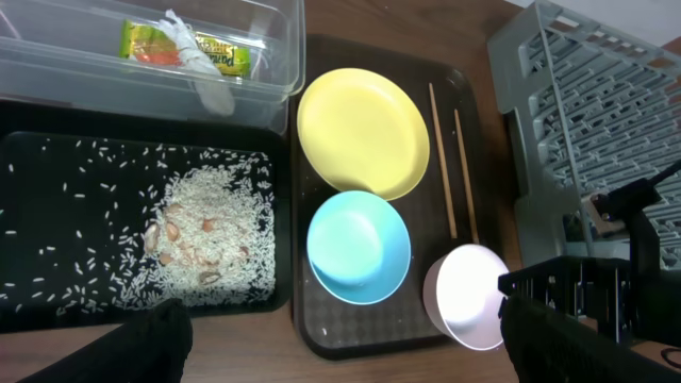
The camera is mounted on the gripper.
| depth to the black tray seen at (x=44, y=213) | 30.5 centimetres |
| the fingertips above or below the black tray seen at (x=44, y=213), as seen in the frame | below |
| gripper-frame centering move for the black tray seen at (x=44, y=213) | 26.6 centimetres left; 7.9 centimetres down |
